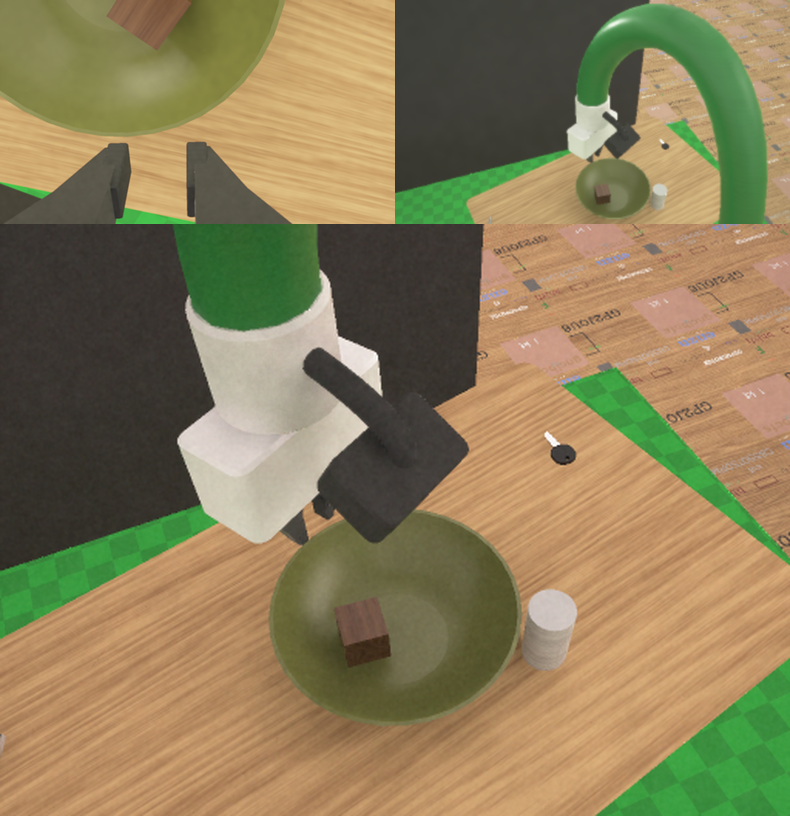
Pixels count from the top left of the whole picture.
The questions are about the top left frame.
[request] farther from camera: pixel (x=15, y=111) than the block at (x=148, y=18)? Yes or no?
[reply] yes
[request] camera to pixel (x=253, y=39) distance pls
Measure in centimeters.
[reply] 21.0 cm
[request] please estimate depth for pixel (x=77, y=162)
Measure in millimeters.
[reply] 294 mm
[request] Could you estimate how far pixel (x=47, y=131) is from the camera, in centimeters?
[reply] 28.0 cm
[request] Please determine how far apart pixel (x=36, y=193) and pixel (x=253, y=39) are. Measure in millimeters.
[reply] 216 mm
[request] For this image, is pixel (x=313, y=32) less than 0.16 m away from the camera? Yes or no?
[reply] no
